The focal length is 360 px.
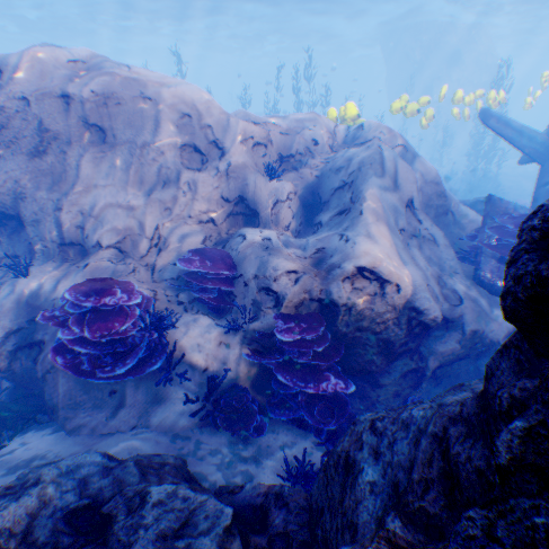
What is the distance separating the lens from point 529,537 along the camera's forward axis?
1.00 metres

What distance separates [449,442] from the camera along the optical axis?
2115 millimetres

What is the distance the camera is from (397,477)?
2.33m

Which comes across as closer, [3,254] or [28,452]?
[28,452]

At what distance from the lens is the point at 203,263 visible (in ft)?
19.8

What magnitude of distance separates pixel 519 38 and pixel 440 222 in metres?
51.9

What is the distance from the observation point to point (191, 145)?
7.36m

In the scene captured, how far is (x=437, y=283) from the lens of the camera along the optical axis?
663 cm

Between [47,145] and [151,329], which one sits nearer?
[151,329]

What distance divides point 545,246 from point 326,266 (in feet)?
13.7

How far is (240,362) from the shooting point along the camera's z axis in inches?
203

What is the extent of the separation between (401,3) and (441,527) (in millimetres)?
38050

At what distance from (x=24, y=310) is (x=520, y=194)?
100 feet

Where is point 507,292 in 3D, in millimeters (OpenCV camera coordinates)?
(997, 77, 1572)

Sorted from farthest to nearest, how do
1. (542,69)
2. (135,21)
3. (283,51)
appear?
(542,69)
(283,51)
(135,21)

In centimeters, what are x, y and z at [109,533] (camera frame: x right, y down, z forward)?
(-120, 188, 261)

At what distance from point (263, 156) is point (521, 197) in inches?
995

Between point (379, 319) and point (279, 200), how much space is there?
329 cm

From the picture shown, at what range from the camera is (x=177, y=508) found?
270 cm

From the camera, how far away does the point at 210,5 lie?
29.6m

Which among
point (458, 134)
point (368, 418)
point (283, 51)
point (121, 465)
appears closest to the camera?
point (368, 418)

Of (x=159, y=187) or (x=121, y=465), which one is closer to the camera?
(x=121, y=465)

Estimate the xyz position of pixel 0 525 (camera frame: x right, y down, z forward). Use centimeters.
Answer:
(-203, 186, 264)
